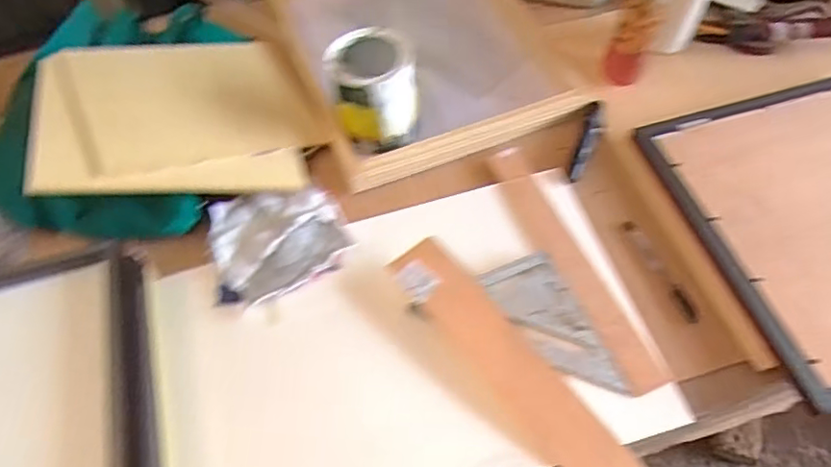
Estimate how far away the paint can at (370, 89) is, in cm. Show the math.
Edge pixels: (374, 26), (374, 153)
Physical span: about 16.8 cm
Apparent span = 153 - 26 = 127 px
Focal length: about 590 px
Depth = focal length * physical span / apparent span = 590 * 16.8 / 127 = 78.0 cm
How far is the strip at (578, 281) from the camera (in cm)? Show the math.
Edge pixels: (495, 155), (651, 389)
Physical span: about 33.5 cm
Apparent span = sqrt((651 - 495)^2 + (389 - 155)^2) = 281 px
Depth = focal length * physical span / apparent span = 590 * 33.5 / 281 = 70.3 cm
